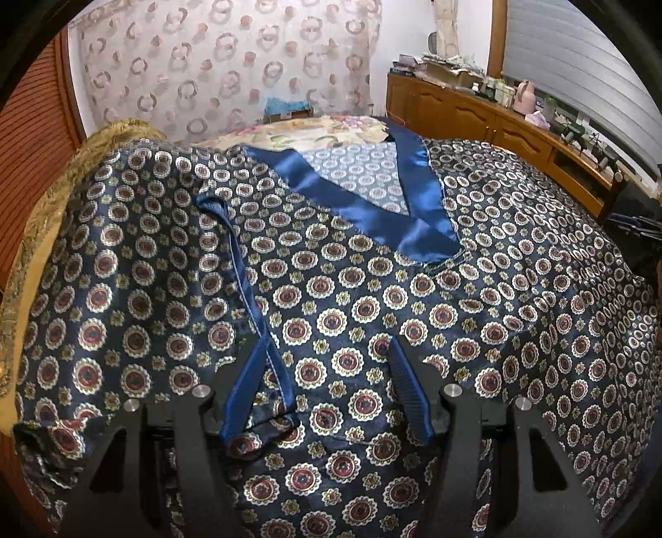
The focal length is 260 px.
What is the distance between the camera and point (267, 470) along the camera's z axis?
85mm

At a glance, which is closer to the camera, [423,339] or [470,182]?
[423,339]

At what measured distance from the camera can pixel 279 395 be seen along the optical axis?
107 millimetres

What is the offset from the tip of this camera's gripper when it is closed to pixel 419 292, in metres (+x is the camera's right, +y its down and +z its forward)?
(0.054, -0.025, 0.015)

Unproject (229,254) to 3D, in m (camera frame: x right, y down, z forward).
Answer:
(-0.067, -0.014, 0.164)

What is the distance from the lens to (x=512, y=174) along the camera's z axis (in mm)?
244

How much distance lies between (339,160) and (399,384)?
0.228 metres

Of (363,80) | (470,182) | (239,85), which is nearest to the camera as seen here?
(470,182)

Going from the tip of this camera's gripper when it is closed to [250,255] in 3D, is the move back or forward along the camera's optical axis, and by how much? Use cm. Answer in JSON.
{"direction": "forward", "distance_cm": 3.4}

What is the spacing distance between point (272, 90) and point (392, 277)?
77.67 inches

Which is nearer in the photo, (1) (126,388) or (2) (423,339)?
(1) (126,388)

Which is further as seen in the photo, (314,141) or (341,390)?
(314,141)

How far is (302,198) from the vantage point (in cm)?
20.2

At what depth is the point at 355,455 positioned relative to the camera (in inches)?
3.55

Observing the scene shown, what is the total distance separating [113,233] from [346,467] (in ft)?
0.574

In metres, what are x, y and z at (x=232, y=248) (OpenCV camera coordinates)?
(-0.066, -0.019, 0.167)

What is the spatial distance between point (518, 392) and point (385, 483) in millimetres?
84

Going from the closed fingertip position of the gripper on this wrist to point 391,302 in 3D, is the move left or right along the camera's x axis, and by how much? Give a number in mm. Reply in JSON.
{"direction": "right", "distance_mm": 35}

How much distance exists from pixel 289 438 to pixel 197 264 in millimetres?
122

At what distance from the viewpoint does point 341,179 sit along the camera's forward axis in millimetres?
225

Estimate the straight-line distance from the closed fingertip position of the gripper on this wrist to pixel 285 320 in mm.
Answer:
26

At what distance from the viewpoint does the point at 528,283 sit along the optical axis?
148mm

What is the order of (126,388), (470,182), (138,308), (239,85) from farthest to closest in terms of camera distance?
(239,85), (470,182), (138,308), (126,388)

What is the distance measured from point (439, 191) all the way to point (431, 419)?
20.1 centimetres

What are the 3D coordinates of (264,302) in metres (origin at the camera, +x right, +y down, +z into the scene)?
(-0.037, 0.015, 0.142)

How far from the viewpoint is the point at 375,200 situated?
203mm

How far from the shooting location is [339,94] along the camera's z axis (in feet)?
5.431
